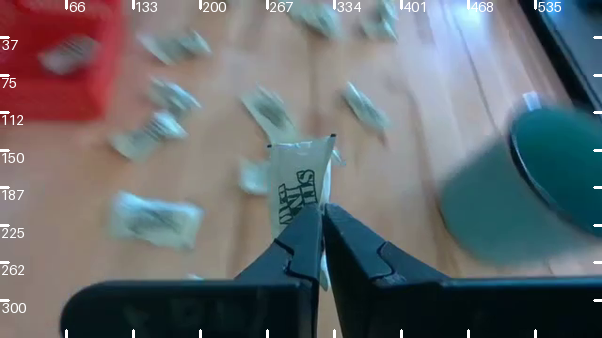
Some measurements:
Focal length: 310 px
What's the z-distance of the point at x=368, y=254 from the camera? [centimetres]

The point at x=368, y=254 sits about 6.9 centimeters away.

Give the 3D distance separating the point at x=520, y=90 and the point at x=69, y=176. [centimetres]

About 49.1 centimeters apart.

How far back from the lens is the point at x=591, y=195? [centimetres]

Maybe 22.7 centimeters.

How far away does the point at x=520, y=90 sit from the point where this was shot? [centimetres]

Depth: 38.6 centimeters.

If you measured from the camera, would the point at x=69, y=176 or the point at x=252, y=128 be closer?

That would be the point at x=69, y=176.

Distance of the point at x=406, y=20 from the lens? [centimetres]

Depth: 41.4 centimeters.

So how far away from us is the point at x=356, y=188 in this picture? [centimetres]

Roughly 26.7 centimeters.

